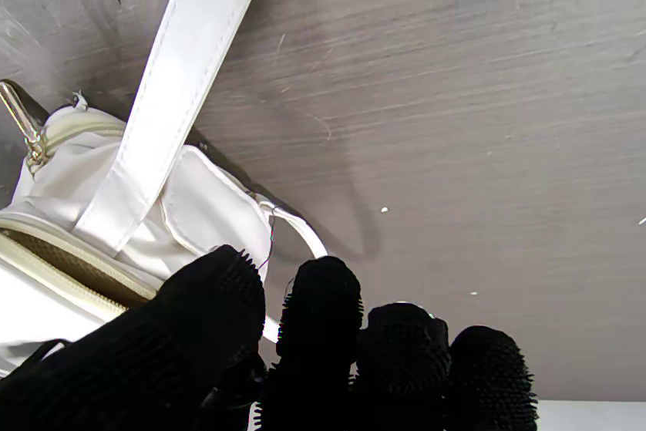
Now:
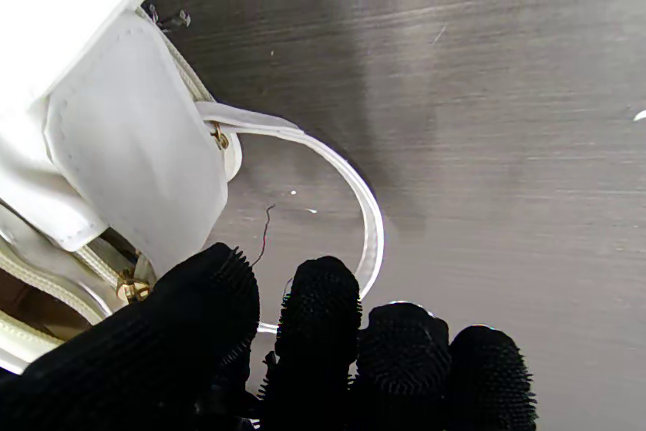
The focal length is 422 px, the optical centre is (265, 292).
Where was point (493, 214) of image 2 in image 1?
[339, 246]
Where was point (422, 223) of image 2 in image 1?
[304, 255]
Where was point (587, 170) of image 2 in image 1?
[372, 222]
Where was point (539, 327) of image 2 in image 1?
[392, 299]
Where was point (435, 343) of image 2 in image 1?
on the gripper
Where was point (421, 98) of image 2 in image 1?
[281, 201]
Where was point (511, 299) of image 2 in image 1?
[369, 287]
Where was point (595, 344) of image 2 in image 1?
[426, 303]
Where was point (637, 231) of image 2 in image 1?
[410, 245]
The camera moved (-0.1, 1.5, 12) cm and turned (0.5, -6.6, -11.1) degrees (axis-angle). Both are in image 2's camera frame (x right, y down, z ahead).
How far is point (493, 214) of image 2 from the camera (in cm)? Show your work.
In image 1: (339, 246)
Lens distortion: small
Corrected for the turn = (339, 246) rotated by (-0.5, 6.6, 11.1) degrees = (397, 269)
Disparity in x = 397 - 493 = -96 px
Pixels from centre = 397 - 265 = 132 px
Depth = (focal length · move right - pixels from centre · move ahead) / disparity = (422 · (-0.1) - 132 · 12) / (-96) = (-42.2 - 1584) / (-96) = -1626.2 / (-96) = 16.9 cm
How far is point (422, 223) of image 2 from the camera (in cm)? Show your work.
In image 1: (304, 255)
Lens distortion: small
Corrected for the turn = (304, 255) rotated by (-0.5, 6.6, 11.1) degrees = (360, 271)
Disparity in x = 360 - 422 = -62 px
Pixels from centre = 360 - 265 = 95 px
Depth = (focal length · move right - pixels from centre · move ahead) / disparity = (422 · (-0.1) - 95 · 12) / (-62) = (-42.2 - 1140) / (-62) = -1182.2 / (-62) = 19.1 cm
